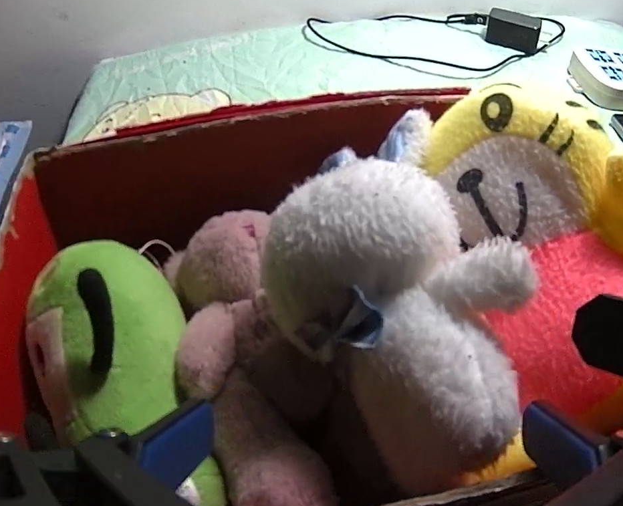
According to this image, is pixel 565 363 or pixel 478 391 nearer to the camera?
pixel 478 391

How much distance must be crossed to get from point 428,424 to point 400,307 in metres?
0.039

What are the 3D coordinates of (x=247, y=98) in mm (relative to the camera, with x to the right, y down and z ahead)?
(-67, -156, 485)

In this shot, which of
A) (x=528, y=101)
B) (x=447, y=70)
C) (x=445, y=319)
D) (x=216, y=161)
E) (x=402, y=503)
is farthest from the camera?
(x=447, y=70)

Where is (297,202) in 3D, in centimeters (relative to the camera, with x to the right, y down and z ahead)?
(-0.5, -1.7, 17.4)

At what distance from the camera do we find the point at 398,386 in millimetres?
143

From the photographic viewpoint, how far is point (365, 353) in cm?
15.6

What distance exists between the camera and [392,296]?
157 mm

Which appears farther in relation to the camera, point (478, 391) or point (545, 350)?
point (545, 350)

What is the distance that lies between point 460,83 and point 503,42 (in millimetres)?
122

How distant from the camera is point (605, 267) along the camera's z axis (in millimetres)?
169

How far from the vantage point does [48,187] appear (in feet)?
0.796

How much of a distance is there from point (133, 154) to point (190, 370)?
11.9 centimetres

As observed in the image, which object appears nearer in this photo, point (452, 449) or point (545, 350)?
point (452, 449)

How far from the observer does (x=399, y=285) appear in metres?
0.156

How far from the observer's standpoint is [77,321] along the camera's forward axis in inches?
7.03

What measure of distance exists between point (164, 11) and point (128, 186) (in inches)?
15.77

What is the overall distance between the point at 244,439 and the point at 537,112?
0.588 feet

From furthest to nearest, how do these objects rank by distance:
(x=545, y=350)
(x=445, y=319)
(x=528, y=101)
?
(x=528, y=101)
(x=545, y=350)
(x=445, y=319)

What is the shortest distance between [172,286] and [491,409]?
0.166m

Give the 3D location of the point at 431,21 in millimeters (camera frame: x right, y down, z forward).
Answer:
(149, -308, 591)

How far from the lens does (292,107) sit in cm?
24.6

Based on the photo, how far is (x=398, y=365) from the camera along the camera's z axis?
14.4 cm
